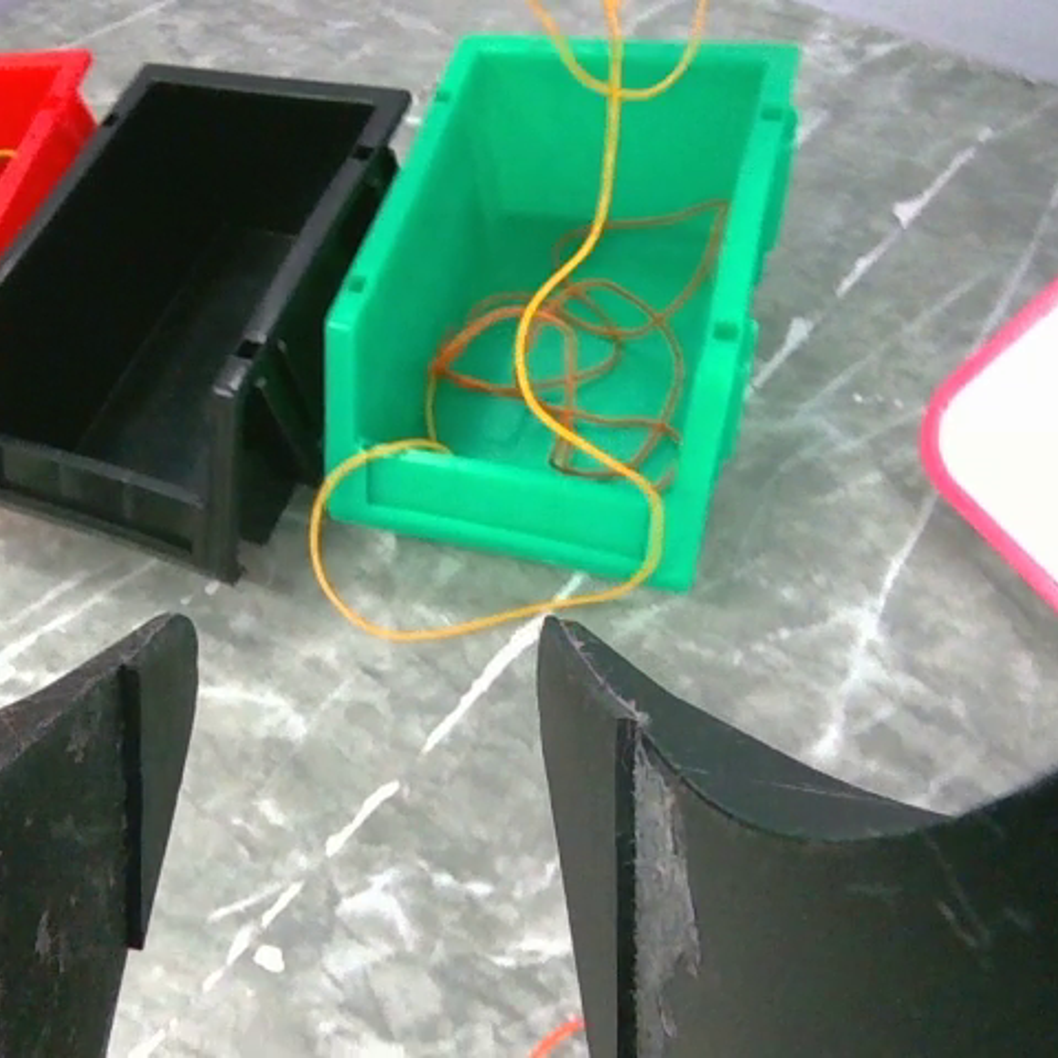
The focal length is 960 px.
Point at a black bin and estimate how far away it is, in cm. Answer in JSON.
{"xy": [139, 320], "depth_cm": 40.7}
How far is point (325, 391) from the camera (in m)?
0.33
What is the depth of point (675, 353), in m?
0.35
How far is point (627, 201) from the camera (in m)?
0.38
